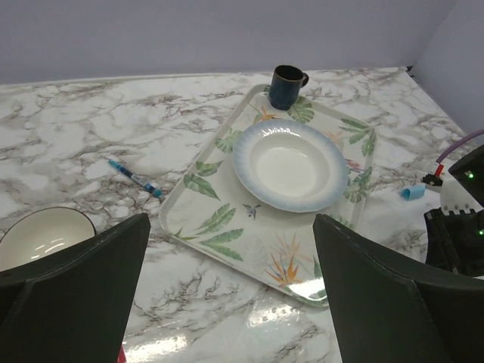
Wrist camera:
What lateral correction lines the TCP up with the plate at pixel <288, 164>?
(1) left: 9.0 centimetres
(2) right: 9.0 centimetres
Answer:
(2)
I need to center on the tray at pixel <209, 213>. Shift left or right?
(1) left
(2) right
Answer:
(1)
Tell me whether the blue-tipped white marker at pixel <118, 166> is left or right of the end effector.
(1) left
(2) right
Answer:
(1)
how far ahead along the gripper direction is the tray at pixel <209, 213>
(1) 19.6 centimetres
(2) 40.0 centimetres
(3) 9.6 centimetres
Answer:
(1)
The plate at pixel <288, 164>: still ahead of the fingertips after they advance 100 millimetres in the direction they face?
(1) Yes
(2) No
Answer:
(1)
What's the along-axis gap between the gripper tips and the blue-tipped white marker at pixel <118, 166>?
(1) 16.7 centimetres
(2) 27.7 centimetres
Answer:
(2)
